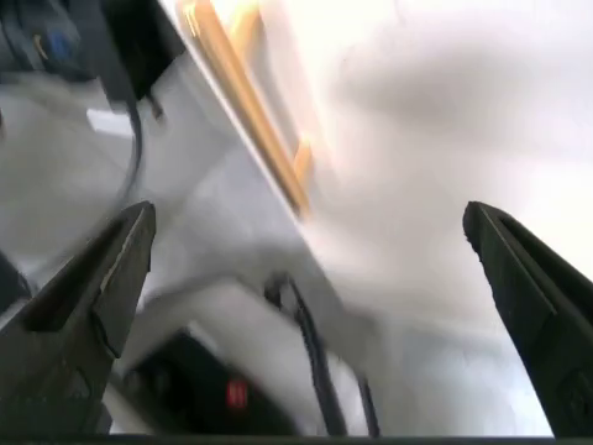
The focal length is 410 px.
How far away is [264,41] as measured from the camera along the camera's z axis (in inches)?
16.14

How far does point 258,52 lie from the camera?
421 millimetres

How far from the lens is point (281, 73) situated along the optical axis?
0.432 metres

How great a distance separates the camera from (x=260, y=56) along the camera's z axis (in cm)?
42.4

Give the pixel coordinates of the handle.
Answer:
(247, 100)
